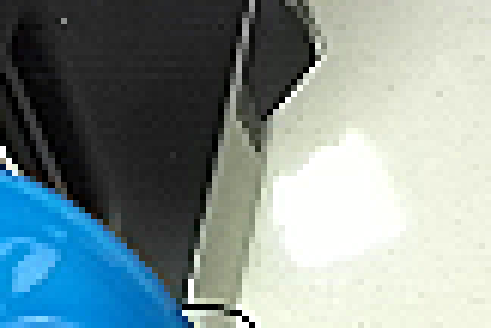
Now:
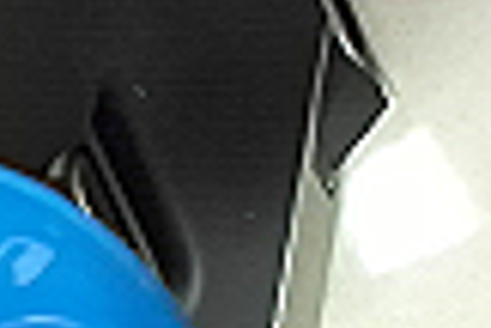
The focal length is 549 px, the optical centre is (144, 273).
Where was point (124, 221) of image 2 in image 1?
[38, 155]
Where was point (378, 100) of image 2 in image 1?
[308, 54]
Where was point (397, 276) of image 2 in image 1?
[320, 246]
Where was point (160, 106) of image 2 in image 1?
[83, 36]
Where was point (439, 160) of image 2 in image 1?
[366, 131]
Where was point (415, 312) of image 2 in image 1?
[335, 283]
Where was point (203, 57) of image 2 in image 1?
out of view
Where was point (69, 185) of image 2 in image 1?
out of view
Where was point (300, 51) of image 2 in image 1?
out of view
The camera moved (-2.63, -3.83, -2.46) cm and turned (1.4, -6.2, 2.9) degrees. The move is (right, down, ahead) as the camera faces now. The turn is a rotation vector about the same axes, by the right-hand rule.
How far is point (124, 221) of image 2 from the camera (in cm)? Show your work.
Match in image 1: (38, 155)
Lens distortion: small
With the camera's turn undone = (38, 155) rotated by (-1.4, 6.2, -2.9) degrees = (94, 175)
Shift in y = 175 - 221 = -46 px
Pixels from centre = 175 - 273 = -98 px
Depth = (focal length * move down - pixels from centre * move ahead) / shift = (549 * (-3.83) - (-98) * (-2.46)) / (-46) = (-2102.67 - 241.08) / (-46) = -2343.75 / (-46) = 51.0 cm
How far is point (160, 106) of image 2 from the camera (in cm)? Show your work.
Match in image 1: (83, 36)
Lens distortion: small
With the camera's turn undone = (83, 36) rotated by (-1.4, 6.2, -2.9) degrees = (132, 55)
Shift in y = 55 - 106 = -51 px
Pixels from centre = 55 - 273 = -218 px
Depth = (focal length * move down - pixels from centre * move ahead) / shift = (549 * (-3.83) - (-218) * (-2.46)) / (-51) = (-2102.67 - 536.28) / (-51) = -2638.95 / (-51) = 51.7 cm
